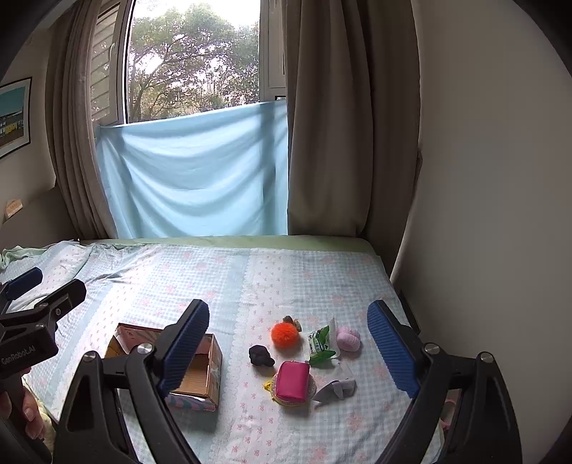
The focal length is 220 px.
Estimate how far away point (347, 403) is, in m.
0.41
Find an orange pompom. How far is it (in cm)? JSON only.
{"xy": [285, 336], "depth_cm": 54.1}
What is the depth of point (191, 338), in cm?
9.0
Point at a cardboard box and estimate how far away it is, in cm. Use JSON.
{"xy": [199, 389], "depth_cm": 43.5}
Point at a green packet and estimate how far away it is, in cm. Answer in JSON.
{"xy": [320, 345], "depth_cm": 51.0}
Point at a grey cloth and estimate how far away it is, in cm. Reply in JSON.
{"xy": [372, 176], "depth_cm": 86.9}
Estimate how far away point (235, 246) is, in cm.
96.8
